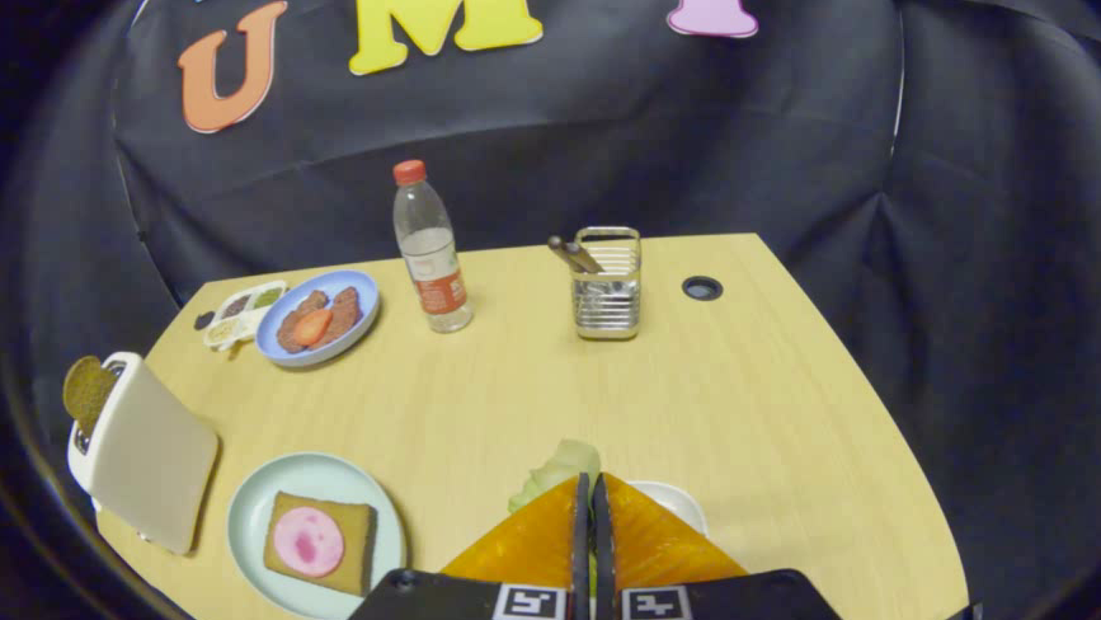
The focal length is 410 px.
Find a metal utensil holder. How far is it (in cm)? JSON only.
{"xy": [602, 290], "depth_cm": 45.9}
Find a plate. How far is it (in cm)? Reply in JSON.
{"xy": [314, 474], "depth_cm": 27.6}
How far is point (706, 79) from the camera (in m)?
0.608
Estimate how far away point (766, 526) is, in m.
0.261
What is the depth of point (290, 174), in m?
0.599
